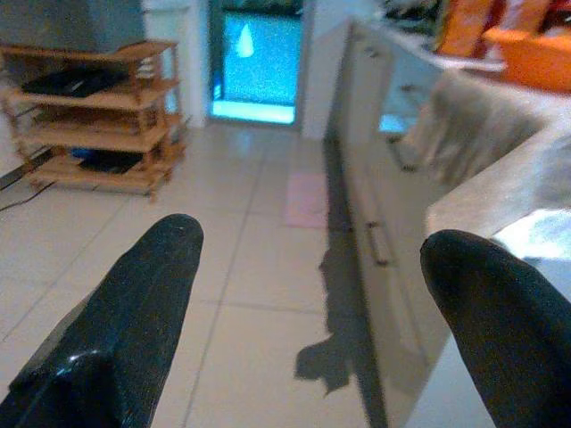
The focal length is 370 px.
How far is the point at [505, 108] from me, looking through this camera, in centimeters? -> 40.9 centimeters
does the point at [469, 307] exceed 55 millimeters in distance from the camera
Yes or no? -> yes
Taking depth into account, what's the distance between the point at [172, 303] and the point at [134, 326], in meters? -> 0.018 meters
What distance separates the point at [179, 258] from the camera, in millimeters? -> 83 millimeters
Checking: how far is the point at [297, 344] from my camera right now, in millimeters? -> 1011 millimeters
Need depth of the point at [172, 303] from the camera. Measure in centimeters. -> 7.9 centimeters
